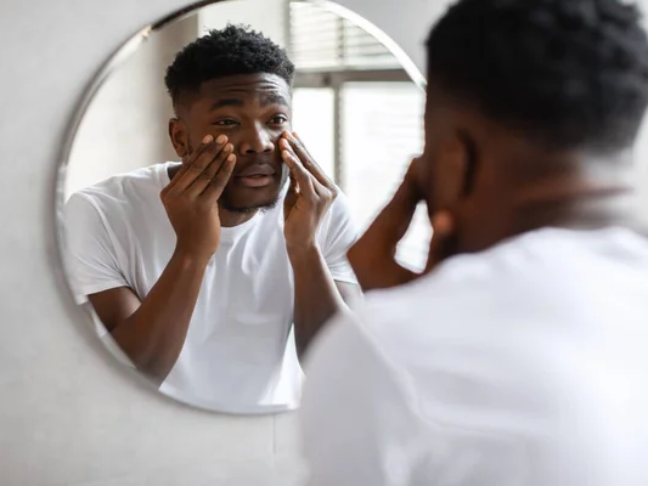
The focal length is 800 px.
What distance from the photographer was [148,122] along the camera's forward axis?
855 millimetres

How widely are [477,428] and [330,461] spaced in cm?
9

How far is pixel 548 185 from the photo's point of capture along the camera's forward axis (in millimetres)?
475

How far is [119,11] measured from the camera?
85cm

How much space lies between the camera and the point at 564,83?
0.46m

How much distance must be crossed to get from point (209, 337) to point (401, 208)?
36 cm

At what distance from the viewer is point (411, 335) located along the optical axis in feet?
1.46

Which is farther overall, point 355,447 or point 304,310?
point 304,310

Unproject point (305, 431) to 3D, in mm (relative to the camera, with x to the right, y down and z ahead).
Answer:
(-11, 114, 481)

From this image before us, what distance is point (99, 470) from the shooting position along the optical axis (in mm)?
912

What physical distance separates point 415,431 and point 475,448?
0.11 ft

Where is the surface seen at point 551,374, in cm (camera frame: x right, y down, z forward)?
(12, 7, 42)

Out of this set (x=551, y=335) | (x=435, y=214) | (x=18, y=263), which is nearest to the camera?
(x=551, y=335)

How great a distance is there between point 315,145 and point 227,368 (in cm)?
28

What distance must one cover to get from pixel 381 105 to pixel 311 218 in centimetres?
17

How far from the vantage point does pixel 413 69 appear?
0.99m

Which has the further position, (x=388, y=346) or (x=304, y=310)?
(x=304, y=310)

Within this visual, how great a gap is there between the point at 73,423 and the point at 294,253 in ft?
1.03

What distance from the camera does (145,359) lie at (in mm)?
893

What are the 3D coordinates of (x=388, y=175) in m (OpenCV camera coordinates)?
(0.08, -0.08, 0.97)

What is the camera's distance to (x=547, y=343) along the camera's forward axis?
0.42 meters

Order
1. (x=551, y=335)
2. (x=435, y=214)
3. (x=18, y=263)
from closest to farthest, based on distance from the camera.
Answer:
(x=551, y=335), (x=435, y=214), (x=18, y=263)

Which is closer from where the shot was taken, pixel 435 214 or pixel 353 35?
pixel 435 214
